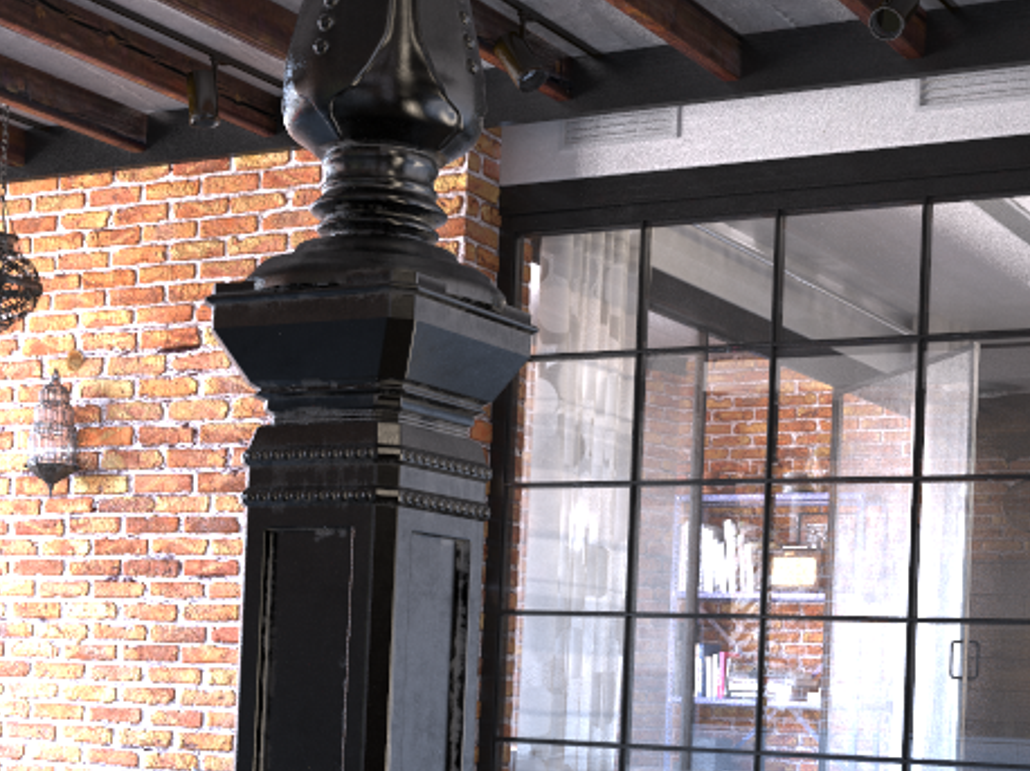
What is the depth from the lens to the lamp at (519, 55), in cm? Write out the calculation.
Edges: (506, 32), (531, 92)
True size across the line of sight ≈ 16.7 cm
Size in pixels = √((531 - 506)² + (92 - 32)²) = 65 px
Focal length ≈ 1990 px
Depth = focal length · true size / size in pixels = 1990 · 16.7 / 65 = 511.3 cm
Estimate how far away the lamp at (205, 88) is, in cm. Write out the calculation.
Edges: (211, 58), (211, 127)
True size across the line of sight ≈ 19.3 cm
Size in pixels = 127 - 58 = 69 px
Depth = focal length · true size / size in pixels = 1990 · 19.3 / 69 = 556.6 cm
